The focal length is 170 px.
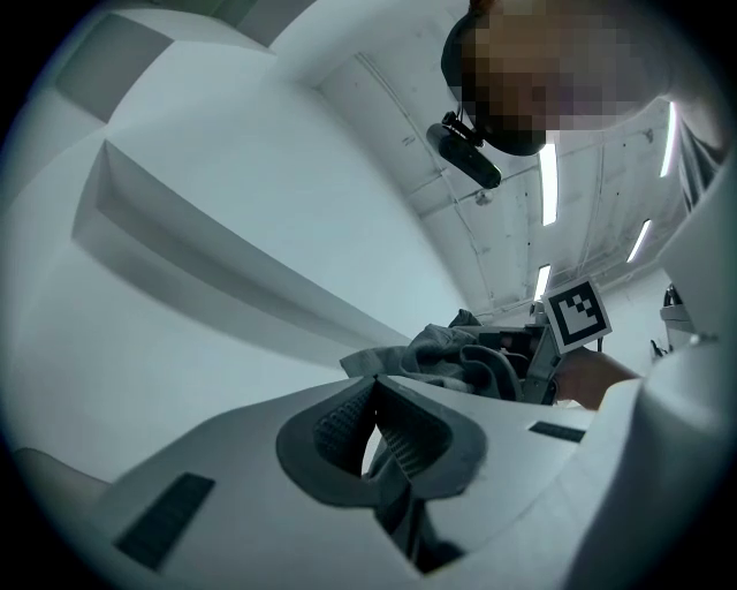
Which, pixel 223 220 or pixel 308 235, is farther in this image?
pixel 308 235

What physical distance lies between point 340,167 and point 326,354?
0.793 metres

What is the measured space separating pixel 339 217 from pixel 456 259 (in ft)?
7.423

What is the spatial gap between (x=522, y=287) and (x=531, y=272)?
443 millimetres

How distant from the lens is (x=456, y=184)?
4.886ft

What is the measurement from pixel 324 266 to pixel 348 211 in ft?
1.002

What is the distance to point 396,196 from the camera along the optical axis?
4.346ft

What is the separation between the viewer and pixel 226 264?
34.7 centimetres

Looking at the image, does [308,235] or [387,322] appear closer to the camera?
[308,235]

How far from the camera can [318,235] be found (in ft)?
1.462

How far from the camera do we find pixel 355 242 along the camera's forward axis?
1.912 feet

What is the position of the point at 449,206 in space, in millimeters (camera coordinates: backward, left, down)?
(-1705, -859, -947)

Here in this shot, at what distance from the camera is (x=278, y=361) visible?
0.409 m

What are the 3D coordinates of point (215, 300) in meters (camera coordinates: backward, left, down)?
(-0.328, 0.364, 0.017)

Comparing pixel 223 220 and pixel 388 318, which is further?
pixel 388 318

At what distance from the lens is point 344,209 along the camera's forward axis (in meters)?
0.600

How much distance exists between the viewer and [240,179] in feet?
0.955

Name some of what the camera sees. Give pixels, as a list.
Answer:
- garment (443, 346)
